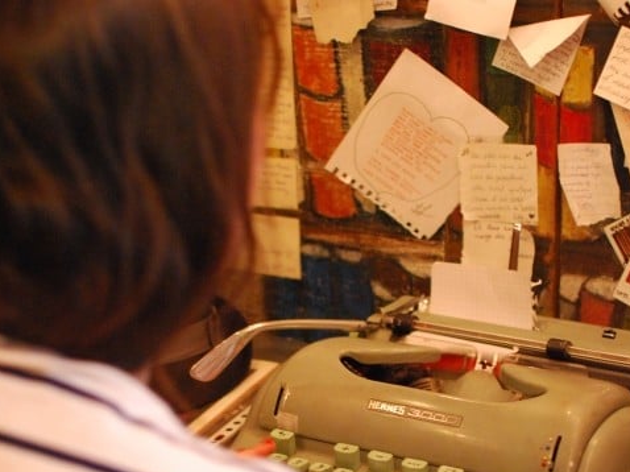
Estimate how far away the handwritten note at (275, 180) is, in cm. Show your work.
Edges: (278, 156), (278, 209)
True size ≈ 8.0 cm
Size in pixels = 209 − 156 = 53 px
Focal length ≈ 1190 px
Depth = focal length × true size ÷ size in pixels = 1190 × 8.0 ÷ 53 = 179.6 cm
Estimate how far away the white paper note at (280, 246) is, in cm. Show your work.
Edges: (277, 214), (277, 277)
True size ≈ 9.7 cm
Size in pixels = 277 − 214 = 63 px
Depth = focal length × true size ÷ size in pixels = 1190 × 9.7 ÷ 63 = 183.2 cm
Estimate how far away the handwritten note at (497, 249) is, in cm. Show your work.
Edges: (461, 249), (535, 249)
True size ≈ 10.1 cm
Size in pixels = 535 − 461 = 74 px
Depth = focal length × true size ÷ size in pixels = 1190 × 10.1 ÷ 74 = 162.4 cm
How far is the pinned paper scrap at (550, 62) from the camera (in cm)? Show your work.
Edges: (587, 15), (555, 96)
True size ≈ 11.1 cm
Size in pixels = √((587 − 555)² + (96 − 15)²) = 87 px
Depth = focal length × true size ÷ size in pixels = 1190 × 11.1 ÷ 87 = 151.8 cm
